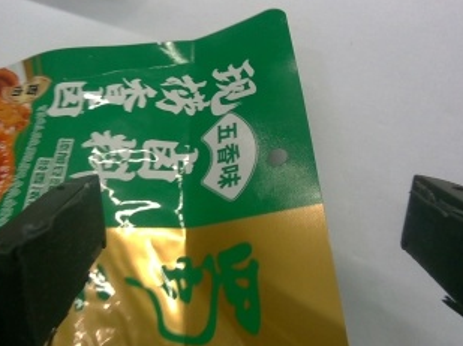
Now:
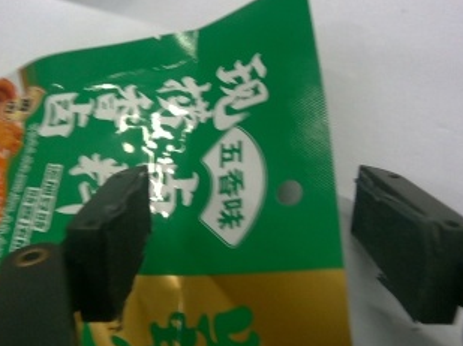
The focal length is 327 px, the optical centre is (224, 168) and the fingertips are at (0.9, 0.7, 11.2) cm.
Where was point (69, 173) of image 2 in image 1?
[81, 145]
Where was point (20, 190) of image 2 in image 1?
[30, 160]
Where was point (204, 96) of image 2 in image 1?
[201, 91]
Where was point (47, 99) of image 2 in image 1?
[56, 86]
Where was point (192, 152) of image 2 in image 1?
[192, 132]
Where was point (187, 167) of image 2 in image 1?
[189, 144]
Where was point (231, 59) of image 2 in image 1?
[224, 63]
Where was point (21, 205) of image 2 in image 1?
[33, 173]
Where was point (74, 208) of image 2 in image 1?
[87, 174]
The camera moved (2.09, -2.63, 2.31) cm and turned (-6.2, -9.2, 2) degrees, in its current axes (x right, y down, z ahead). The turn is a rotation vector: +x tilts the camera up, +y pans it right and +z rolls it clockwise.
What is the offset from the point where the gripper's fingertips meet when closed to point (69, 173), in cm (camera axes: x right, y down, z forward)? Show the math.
In image 1: (81, 145)
Lens distortion: small
Corrected for the turn = (81, 145) rotated by (6.2, 9.2, -2) degrees = (137, 115)
Shift in x = 137 − 69 = 68 px
Pixels from centre = 137 − 224 = -87 px
Depth = (focal length × move right − pixels from centre × move ahead) / shift = (327 × 2.09 − (-87) × 2.31) / 68 = (683.43 − (-200.97)) / 68 = 884.4 / 68 = 13.0 cm
Right of the camera = (x − centre x) × depth / focal length = (69 − 224) × 13.0 / 327 = -6.2 cm
Down from the camera = (y − centre y) × depth / focal length = (173 − 168) × 13.0 / 327 = 0.2 cm
From the fingertips = (right, down, depth) − fingertips = (-6.2, 0.2, 13.0) − (0.9, 0.7, 11.2) = (-7.1, -0.5, 1.8) cm
If I closed now, would that point be between the fingertips? no
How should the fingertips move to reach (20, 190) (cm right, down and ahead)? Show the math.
In image 1: (30, 160)
Lens distortion: small
Corrected for the turn = (30, 160) rotated by (6.2, 9.2, -2) degrees = (94, 132)
Shift in x = 94 − 20 = 74 px
Pixels from centre = 94 − 224 = -130 px
Depth = (focal length × move right − pixels from centre × move ahead) / shift = (327 × 2.09 − (-130) × 2.31) / 74 = (683.43 − (-300.3)) / 74 = 983.73 / 74 = 13.3 cm
Right of the camera = (x − centre x) × depth / focal length = (20 − 224) × 13.3 / 327 = -8.3 cm
Down from the camera = (y − centre y) × depth / focal length = (190 − 168) × 13.3 / 327 = 0.9 cm
From the fingertips = (right, down, depth) − fingertips = (-8.3, 0.9, 13.3) − (0.9, 0.7, 11.2) = (-9.2, 0.2, 2.1) cm
If I closed now, would that point be between the fingertips? no
